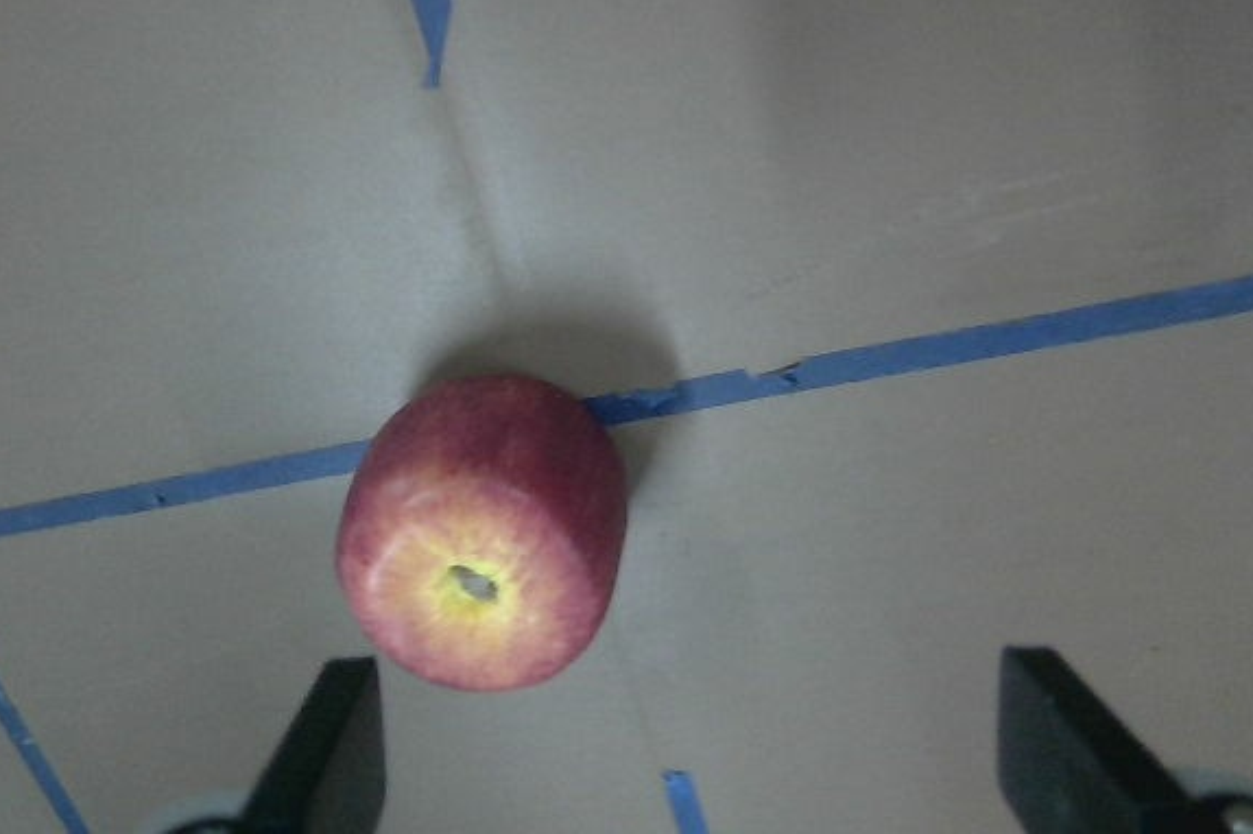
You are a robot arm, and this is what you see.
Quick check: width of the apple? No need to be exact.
about 3 in
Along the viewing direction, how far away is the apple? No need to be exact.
about 9 in
